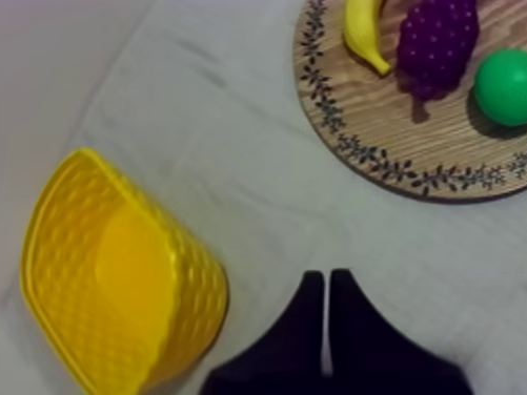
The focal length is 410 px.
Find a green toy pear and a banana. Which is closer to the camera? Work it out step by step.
Green toy pear: pixel (523, 84), depth ≈ 28.0 cm
Banana: pixel (361, 30), depth ≈ 36.1 cm
Compare the depths: 28.0 < 36.1
Closer: green toy pear
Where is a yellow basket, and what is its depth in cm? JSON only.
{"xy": [125, 283], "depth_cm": 44.6}
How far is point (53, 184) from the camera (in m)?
0.376
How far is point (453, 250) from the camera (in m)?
0.336
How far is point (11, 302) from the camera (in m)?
0.538
